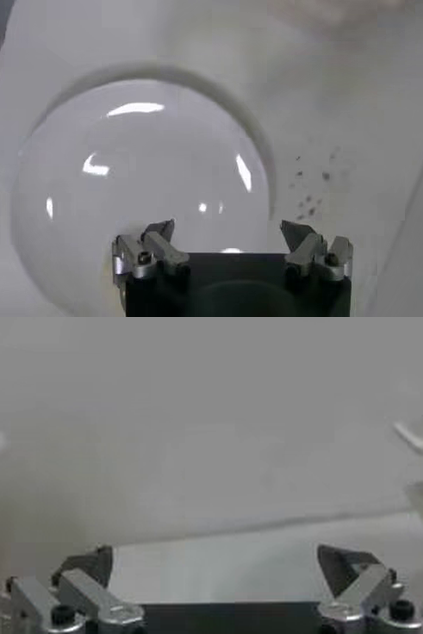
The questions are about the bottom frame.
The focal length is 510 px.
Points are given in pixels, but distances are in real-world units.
Distance, the spot at (237, 583) to the spot at (19, 438)? Tell me briefly.
=> 0.391 meters or so.
How far is the spot at (16, 420) from where the picture was taken? Tell me briefly.
=> Maybe 0.745 meters.
what depth is the spot at (237, 583) at
Tell me briefly.
=> Somewhere near 0.618 meters.
Has the spot at (116, 336) got more than 0.47 meters of space between it and the camera?
=> yes
the spot at (54, 540) further from lens than the spot at (125, 319)
=> yes
I want to know how far the spot at (125, 319) is from the spot at (70, 633). Tell me briefly.
=> Roughly 0.598 meters in a straight line.
Depth-wise, which is further back, the spot at (19, 438) or the spot at (70, 633)? Tell me briefly.
=> I think the spot at (19, 438).
How far from the spot at (54, 540) is the spot at (116, 336)? Tell me briefly.
=> approx 0.331 meters
